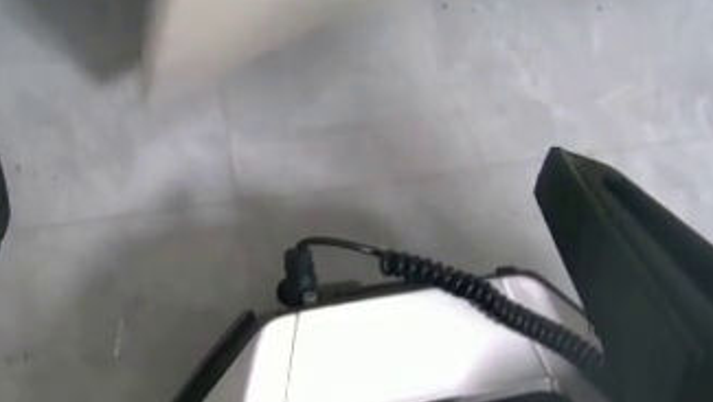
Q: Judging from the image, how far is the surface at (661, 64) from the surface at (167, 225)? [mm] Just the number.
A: 685
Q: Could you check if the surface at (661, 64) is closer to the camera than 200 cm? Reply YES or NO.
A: YES
